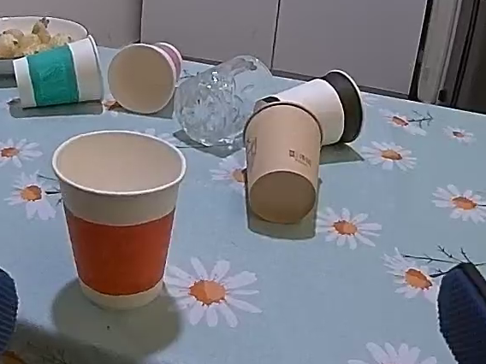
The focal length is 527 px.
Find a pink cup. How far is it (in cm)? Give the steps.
Location: (142, 75)
Endpoints: (144, 43), (144, 114)
Size in the image = 114 − 43 = 71 px
Real size ≈ 7.7 cm
Distance = focal length × real size ÷ size in the image = 527 × 7.7 ÷ 71 = 57.2 cm
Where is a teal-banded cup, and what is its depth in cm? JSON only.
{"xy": [57, 71], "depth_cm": 53.5}
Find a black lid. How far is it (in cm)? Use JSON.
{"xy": [352, 106], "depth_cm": 49.9}
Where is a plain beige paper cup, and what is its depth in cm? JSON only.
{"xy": [284, 172], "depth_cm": 38.0}
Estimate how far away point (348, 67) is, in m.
1.81
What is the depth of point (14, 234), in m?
0.36
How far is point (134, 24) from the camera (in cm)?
196.3
